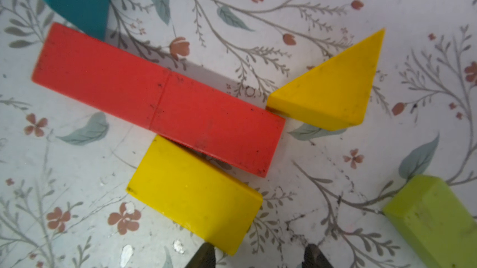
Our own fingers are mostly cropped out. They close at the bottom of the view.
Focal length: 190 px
How far forward along the approach axis does the yellow block at (x=193, y=197) sit relative to the gripper's fingertips?
Answer:
0.8 centimetres.
does the gripper's pointing line pass within 2 centimetres of the yellow block at (x=193, y=197)
(yes/no)
Answer:
No.
Looking down from my wrist, is the yellow triangle off to my left? (yes/no)
Answer:
No.
how far to strafe and how far to raise or lower to aim at the lime-green block at (x=447, y=240)
Answer:
Right: 9.6 centimetres, up: 0.7 centimetres.
